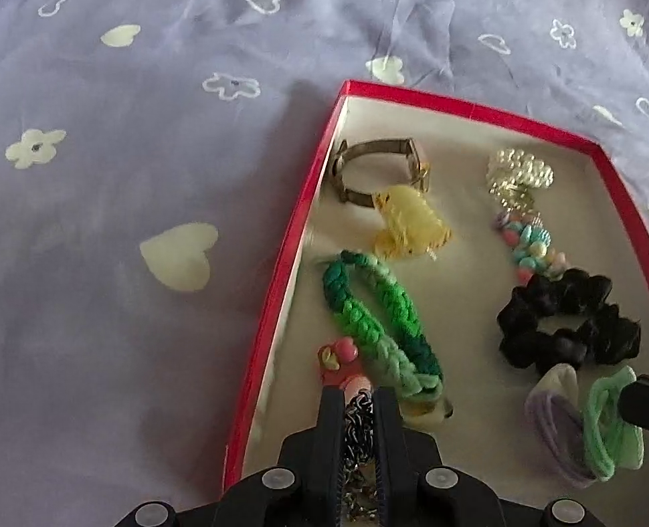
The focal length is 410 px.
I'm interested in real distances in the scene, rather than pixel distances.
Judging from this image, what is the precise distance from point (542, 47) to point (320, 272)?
1.394ft

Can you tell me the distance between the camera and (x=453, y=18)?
1.258 ft

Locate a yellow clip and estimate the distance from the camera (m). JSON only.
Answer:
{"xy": [409, 223], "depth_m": 0.192}

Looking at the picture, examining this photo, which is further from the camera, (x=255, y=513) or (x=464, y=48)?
(x=464, y=48)

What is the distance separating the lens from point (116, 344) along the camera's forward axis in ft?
0.488

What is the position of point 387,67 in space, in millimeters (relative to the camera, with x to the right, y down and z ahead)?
(53, -178, 342)

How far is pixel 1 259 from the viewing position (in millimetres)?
162

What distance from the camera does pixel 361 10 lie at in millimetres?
365

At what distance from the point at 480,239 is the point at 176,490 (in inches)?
7.71

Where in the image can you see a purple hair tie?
[559, 426]

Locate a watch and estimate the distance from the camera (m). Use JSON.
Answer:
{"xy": [375, 167], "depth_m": 0.255}

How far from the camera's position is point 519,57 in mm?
367

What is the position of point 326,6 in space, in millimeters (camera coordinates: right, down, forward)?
(-2, -258, 357)

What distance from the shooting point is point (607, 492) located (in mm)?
126

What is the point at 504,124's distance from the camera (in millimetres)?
286

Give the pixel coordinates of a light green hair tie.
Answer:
[610, 423]

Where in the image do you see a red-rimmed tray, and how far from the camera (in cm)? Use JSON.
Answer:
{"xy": [647, 253], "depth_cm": 19.8}

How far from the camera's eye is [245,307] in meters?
0.171

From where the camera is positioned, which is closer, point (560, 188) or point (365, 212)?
point (365, 212)

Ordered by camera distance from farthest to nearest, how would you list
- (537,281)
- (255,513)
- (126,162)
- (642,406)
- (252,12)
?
1. (252,12)
2. (126,162)
3. (537,281)
4. (642,406)
5. (255,513)

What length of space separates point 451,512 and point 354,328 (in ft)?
0.339

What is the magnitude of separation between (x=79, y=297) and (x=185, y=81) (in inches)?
7.22

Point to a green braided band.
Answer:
(375, 317)
